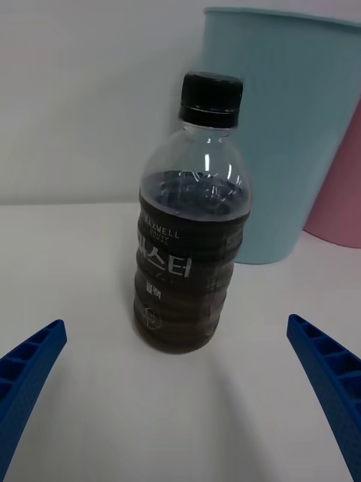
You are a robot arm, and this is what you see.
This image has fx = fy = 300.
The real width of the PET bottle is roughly 0.06 m.
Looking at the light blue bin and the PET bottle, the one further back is the light blue bin.
